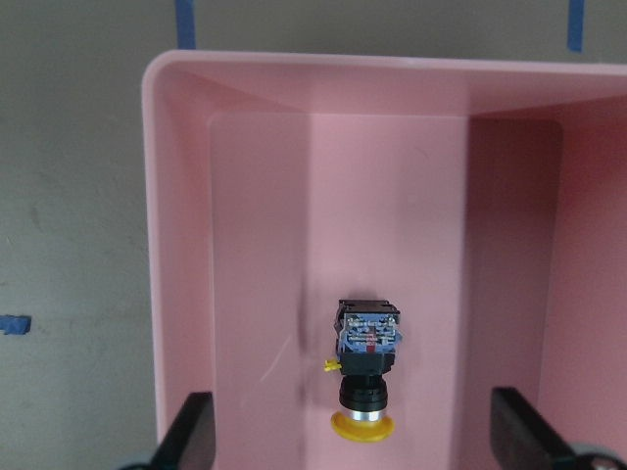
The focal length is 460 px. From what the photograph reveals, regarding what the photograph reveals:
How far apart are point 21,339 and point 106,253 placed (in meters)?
0.075

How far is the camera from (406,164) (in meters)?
0.275

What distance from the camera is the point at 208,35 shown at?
10.07 inches

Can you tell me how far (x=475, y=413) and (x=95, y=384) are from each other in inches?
9.70

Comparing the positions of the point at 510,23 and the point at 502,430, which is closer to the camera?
the point at 502,430

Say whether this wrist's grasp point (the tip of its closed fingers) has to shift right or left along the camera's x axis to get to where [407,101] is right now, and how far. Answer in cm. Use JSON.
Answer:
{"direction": "right", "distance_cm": 3.4}

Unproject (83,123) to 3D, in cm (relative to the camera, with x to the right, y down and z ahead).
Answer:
(-13.1, -6.4, 25.7)

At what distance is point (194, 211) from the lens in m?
0.231

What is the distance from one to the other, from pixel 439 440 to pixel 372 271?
127mm

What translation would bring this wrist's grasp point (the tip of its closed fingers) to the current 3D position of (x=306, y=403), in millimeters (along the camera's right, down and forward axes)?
(-18, 50, 131)

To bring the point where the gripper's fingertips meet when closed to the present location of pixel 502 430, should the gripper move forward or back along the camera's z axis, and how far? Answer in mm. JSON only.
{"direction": "back", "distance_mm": 24}

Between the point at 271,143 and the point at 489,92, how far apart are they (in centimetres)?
11.9

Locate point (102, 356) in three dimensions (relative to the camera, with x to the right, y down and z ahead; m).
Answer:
(-0.130, 0.074, 0.279)

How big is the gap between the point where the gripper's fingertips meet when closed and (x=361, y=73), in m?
0.124

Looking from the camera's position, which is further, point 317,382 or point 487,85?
point 317,382

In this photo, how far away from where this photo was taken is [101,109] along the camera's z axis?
0.257 meters

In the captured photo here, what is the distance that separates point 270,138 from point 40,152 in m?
0.131

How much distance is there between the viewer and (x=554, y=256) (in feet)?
0.948

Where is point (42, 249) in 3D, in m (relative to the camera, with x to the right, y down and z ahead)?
(-0.159, 0.007, 0.266)

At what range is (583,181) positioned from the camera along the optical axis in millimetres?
265

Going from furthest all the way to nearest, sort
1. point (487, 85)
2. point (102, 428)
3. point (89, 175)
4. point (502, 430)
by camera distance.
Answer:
point (102, 428), point (89, 175), point (487, 85), point (502, 430)

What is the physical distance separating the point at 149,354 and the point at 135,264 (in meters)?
0.057

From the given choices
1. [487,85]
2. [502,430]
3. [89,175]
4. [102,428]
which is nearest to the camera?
[502,430]

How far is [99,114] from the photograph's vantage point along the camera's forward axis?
257 mm

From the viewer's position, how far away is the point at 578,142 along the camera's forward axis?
0.268m

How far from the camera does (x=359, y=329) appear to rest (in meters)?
0.258

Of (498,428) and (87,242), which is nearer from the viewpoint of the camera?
(498,428)
